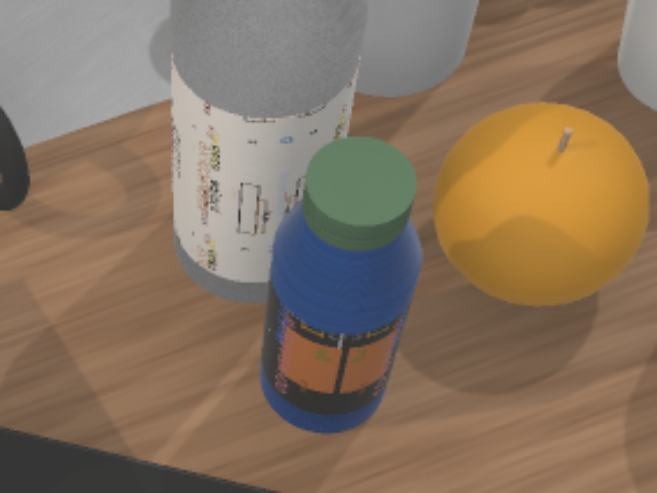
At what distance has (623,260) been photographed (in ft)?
1.544

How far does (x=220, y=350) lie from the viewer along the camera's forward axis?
0.482 meters

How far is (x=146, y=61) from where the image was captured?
55.0cm

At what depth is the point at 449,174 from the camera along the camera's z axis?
0.473 meters

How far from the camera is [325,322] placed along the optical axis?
40.4 cm

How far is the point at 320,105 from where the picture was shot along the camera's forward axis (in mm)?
404

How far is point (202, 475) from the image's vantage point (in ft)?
1.470

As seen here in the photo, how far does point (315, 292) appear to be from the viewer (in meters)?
0.395

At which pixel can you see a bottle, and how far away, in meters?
[341, 285], 0.391 meters
